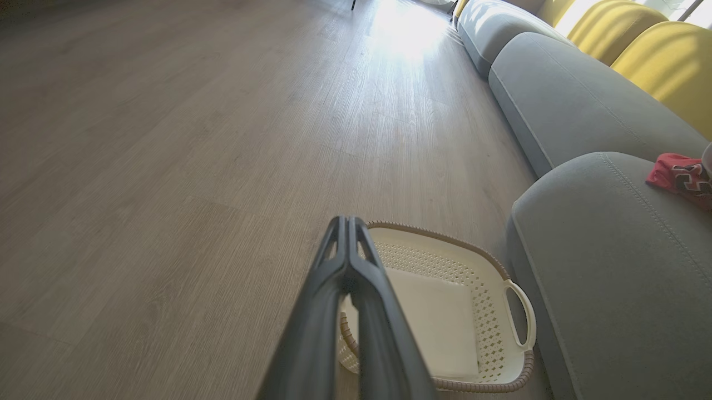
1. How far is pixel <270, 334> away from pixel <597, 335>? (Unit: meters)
As the crow flies, pixel <270, 334> to pixel <597, 335> is 0.520 m.
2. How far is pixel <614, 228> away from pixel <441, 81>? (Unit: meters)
As the crow flies, pixel <614, 228> to pixel <441, 81> is 1.282 m.
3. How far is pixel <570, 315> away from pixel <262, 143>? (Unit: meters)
As the crow flies, pixel <570, 315> to pixel <262, 143> is 0.792 m.
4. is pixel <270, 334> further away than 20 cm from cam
yes
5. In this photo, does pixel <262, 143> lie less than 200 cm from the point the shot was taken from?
yes
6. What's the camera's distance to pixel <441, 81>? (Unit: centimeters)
The distance from the camera to pixel <441, 81> is 151.6 cm.
